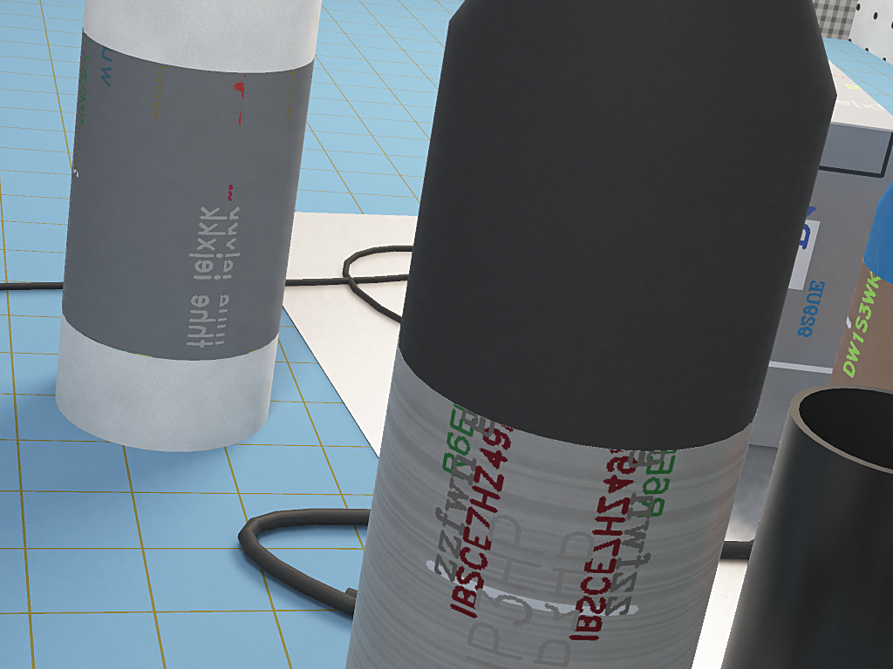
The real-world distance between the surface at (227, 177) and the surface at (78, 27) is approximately 68.0 centimetres.
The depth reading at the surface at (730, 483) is 39.3 centimetres.
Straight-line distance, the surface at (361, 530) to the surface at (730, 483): 25.8 centimetres.
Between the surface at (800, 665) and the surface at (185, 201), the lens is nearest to the surface at (800, 665).
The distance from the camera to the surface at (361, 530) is 62.8 centimetres.
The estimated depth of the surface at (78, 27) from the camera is 125.1 centimetres.
